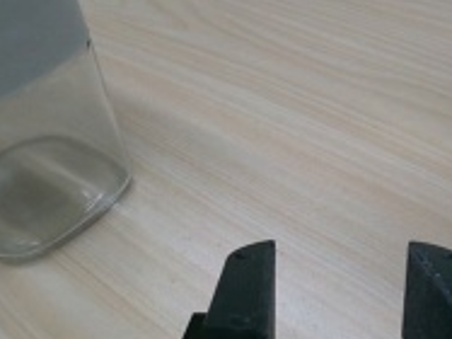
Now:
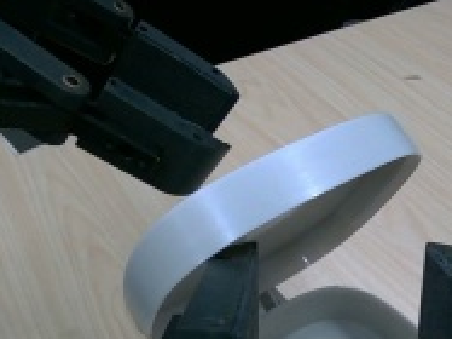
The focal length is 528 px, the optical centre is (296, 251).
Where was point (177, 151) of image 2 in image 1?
moved
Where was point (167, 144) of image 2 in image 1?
moved
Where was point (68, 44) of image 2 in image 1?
out of view
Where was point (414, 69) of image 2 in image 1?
out of view
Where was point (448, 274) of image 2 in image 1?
on the gripper
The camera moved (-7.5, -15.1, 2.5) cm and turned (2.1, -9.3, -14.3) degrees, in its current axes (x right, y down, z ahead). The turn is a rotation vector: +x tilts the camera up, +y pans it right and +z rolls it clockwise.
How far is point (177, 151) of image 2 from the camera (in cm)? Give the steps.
Same point in image 1: it moved, so can't triangulate
Depth by eye: about 15.3 cm
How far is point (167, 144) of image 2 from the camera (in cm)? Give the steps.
Same point in image 1: it moved, so can't triangulate
Depth by eye: about 15.1 cm
